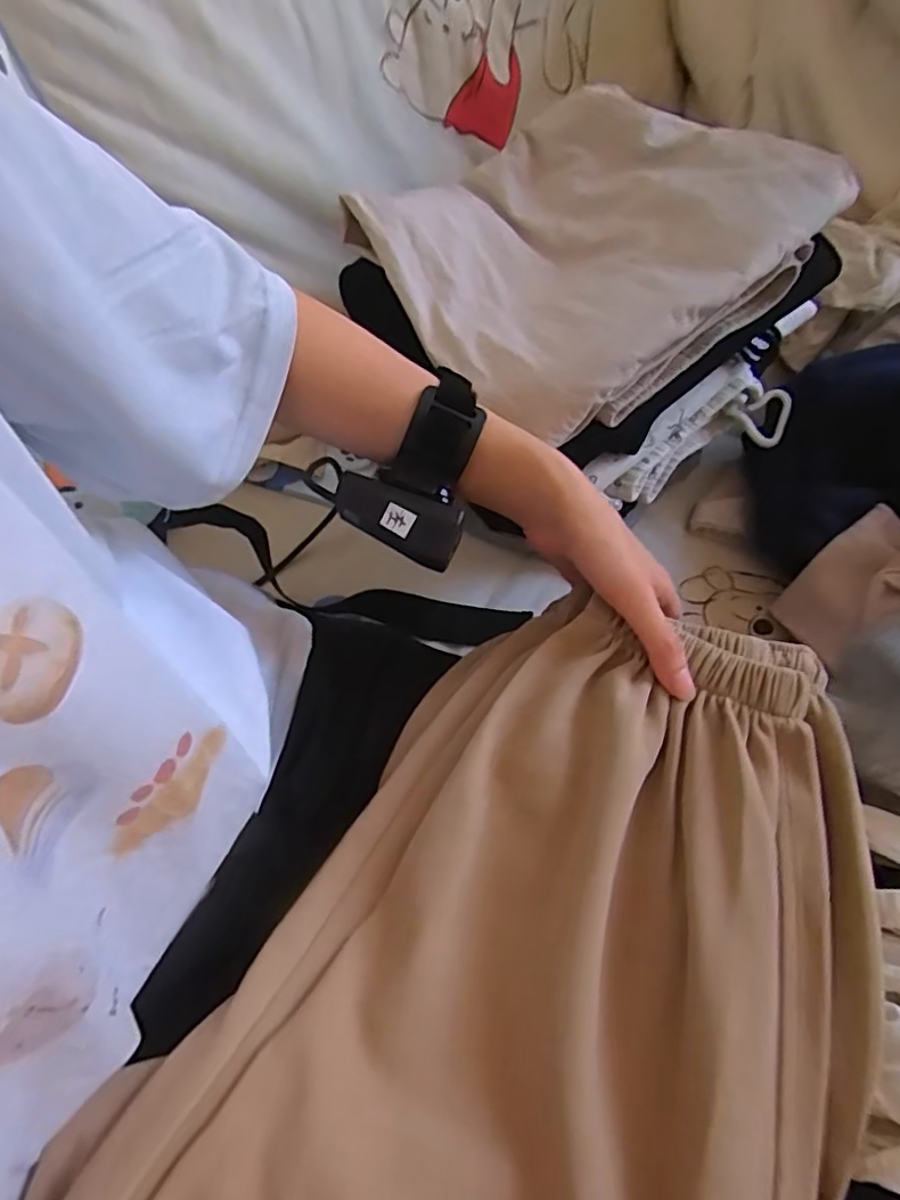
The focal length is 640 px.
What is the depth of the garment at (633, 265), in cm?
40.4
